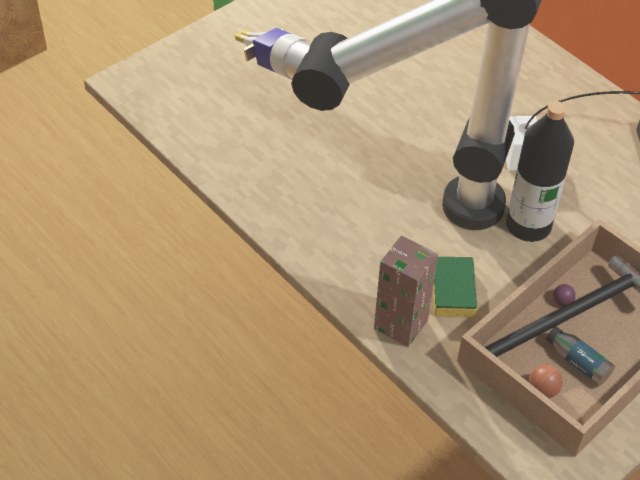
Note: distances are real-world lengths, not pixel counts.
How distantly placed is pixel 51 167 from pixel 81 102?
0.284 meters

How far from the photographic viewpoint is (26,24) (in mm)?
3841

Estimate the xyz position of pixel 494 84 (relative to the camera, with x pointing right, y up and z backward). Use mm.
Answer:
(293, 261, -2035)

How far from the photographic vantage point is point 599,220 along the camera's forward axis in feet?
7.286

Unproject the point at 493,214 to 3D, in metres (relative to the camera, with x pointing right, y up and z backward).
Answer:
(0.326, 0.048, -2.278)

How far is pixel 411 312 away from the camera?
204.7cm

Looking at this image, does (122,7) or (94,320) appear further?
(122,7)

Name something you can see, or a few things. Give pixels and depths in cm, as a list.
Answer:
- hammer (572, 308): 211.0 cm

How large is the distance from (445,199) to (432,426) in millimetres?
979

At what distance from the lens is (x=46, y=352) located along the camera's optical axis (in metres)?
3.225

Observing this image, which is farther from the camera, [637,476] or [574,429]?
[637,476]

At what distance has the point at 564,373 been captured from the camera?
6.873ft

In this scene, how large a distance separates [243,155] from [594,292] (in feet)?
2.428

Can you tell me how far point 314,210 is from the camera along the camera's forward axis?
232.1 centimetres

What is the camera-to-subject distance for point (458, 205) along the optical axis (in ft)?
7.512

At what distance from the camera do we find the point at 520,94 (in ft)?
8.309

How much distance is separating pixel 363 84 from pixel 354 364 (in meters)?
0.944
